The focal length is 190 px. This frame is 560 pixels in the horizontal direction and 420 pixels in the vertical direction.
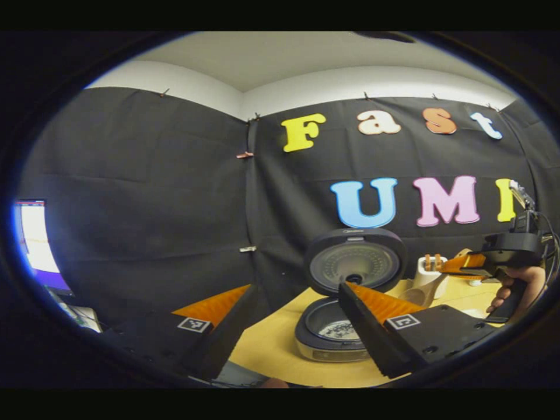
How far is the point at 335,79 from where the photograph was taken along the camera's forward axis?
104.8 cm

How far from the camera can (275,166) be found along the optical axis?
3.705 feet

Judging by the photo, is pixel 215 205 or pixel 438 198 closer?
pixel 438 198

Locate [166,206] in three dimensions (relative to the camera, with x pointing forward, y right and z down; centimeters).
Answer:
(78.2, -55.0, -1.9)

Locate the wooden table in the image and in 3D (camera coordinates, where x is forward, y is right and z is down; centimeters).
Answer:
[272,349], at (41.4, -3.4, 47.9)

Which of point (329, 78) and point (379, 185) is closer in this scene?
point (379, 185)

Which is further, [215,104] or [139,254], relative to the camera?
[215,104]

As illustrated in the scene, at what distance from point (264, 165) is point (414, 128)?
0.955m

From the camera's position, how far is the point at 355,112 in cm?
90.7

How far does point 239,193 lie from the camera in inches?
45.42

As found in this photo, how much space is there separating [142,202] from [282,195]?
0.759m

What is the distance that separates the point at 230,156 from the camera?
3.668ft

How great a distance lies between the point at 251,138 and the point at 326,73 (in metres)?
0.885

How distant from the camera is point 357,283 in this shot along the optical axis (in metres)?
0.403

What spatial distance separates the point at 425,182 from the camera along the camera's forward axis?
2.333ft

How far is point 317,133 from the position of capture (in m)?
1.015

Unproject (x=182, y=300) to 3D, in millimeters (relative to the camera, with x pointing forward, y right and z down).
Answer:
(754, -507, 518)

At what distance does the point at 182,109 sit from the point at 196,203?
2.153ft
